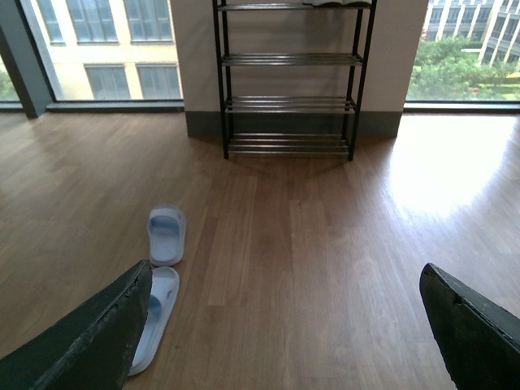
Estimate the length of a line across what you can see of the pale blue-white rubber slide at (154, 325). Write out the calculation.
True size ≈ 22.5 cm
Endpoints: (144, 369), (168, 267)
Size in pixels = sqrt((168 - 144)^2 + (369 - 267)^2) = 105 px
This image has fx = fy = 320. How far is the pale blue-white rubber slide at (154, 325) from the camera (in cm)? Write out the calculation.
Distance = focal length * true size / size in pixels = 320 * 22.5 / 105 = 68.6 cm
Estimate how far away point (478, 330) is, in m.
0.075
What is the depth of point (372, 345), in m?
0.624
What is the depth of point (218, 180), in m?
1.152
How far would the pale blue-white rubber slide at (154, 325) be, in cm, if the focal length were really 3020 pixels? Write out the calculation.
Distance = focal length * true size / size in pixels = 3020 * 22.5 / 105 = 647.1 cm
